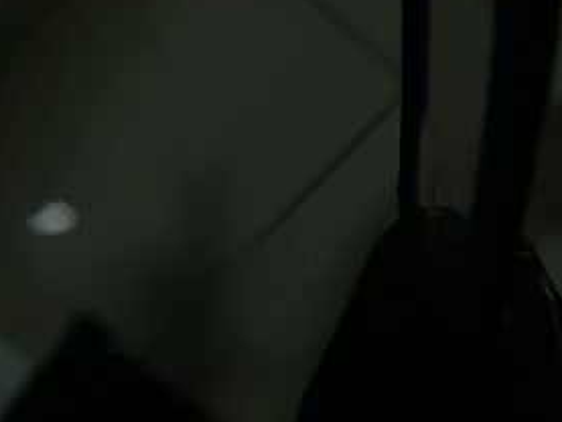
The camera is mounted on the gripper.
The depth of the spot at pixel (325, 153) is 686 millimetres.
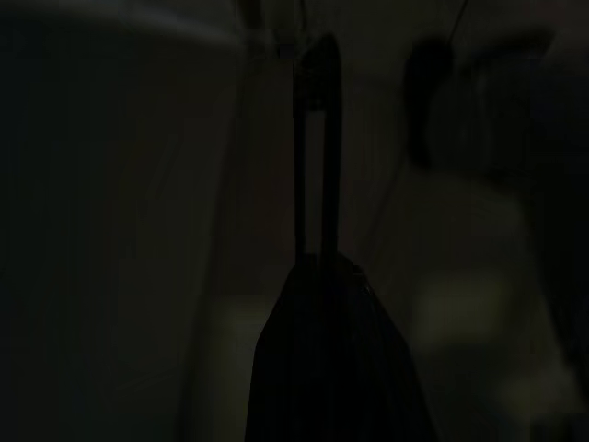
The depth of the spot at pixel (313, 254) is 105 millimetres.
